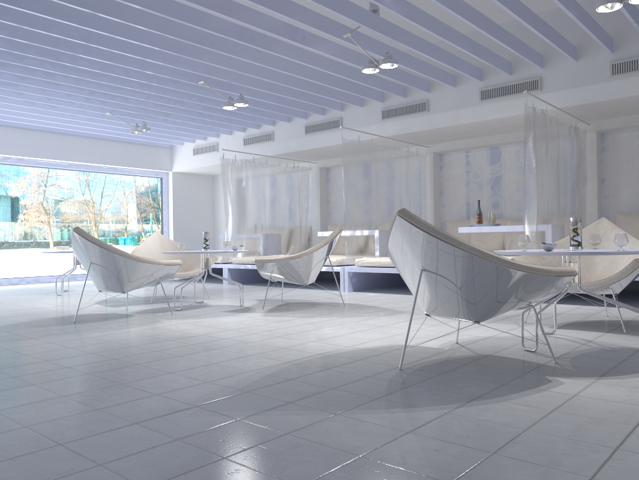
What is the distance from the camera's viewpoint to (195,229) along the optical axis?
11058 mm

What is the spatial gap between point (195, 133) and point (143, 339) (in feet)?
20.9

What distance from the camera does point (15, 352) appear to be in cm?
316

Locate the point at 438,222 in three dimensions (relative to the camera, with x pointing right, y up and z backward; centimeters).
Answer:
(175, 26, -816)

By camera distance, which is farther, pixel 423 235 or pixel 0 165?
pixel 0 165

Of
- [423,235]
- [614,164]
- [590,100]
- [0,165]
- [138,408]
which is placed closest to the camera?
[138,408]

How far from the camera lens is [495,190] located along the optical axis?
25.1 ft

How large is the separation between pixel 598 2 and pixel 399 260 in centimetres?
262

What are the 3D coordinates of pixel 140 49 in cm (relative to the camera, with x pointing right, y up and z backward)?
(-178, 188, -548)

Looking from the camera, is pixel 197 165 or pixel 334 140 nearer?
pixel 334 140

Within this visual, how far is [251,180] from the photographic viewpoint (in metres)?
8.50

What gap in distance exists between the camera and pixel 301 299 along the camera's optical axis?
5894 millimetres

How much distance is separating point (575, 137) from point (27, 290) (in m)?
7.20

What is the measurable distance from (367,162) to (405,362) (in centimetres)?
457

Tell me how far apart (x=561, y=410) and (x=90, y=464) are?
1537 mm

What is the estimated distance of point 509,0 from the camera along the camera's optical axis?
4.48 m

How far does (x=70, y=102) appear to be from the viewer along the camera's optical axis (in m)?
7.41

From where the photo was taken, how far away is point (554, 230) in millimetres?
5669

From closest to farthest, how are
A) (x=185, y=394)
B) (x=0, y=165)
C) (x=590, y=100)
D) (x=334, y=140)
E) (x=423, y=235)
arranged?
(x=185, y=394), (x=423, y=235), (x=590, y=100), (x=334, y=140), (x=0, y=165)

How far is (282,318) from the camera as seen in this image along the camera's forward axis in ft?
14.5

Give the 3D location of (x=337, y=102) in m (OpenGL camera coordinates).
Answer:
(0.25, 1.94, -7.80)

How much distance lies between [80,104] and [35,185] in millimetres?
3730

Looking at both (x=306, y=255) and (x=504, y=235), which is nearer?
(x=306, y=255)
